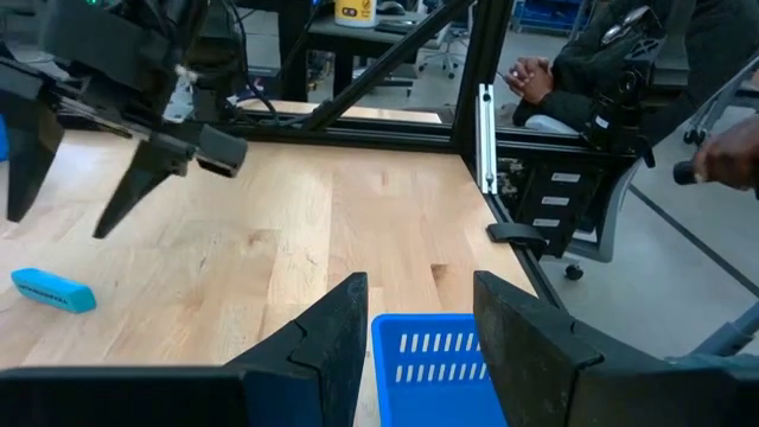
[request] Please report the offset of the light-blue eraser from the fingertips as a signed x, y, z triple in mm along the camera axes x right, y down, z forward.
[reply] (-233, 30, 147)
